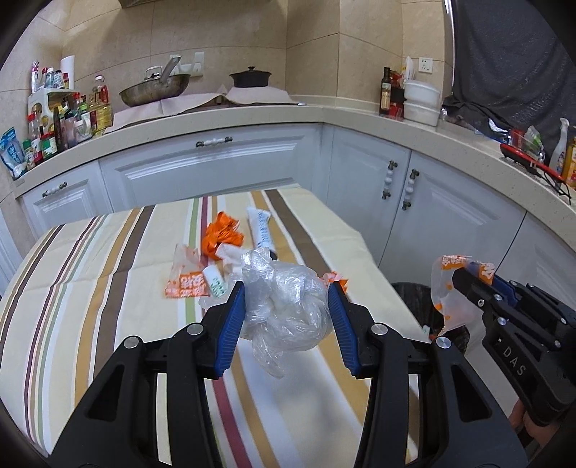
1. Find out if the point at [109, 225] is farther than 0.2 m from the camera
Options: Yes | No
Yes
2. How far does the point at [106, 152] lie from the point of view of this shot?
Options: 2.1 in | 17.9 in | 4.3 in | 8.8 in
17.9 in
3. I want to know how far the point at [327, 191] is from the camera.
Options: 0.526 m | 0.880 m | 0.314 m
0.880 m
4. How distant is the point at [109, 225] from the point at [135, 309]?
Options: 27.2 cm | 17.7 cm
27.2 cm
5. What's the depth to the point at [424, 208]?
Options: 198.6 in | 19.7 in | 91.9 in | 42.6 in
19.7 in
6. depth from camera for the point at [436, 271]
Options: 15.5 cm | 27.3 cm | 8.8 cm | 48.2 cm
15.5 cm
